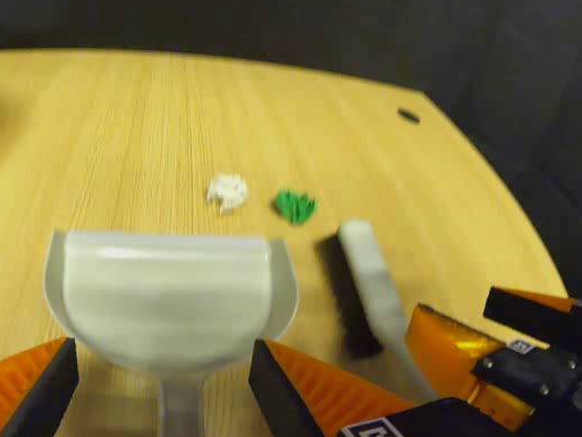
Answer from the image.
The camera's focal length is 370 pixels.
Depth difference? the spot at pixel (66, 368) vs. the spot at pixel (340, 426).
a) 2.2 centimetres
b) 7.0 centimetres
c) 3.9 centimetres
=> a
What distance separates the spot at pixel (327, 396) from the camera?
a) 10.2 centimetres
b) 18.1 centimetres
=> a
distance from camera to the spot at pixel (293, 385)?
a) 10.9 centimetres
b) 42.8 centimetres
c) 5.5 centimetres
d) 21.6 centimetres
=> a
How far is the spot at pixel (0, 402) from where the picture was taken?
a) 13.5 centimetres
b) 4.5 centimetres
c) 6.5 centimetres
d) 9.4 centimetres
=> c
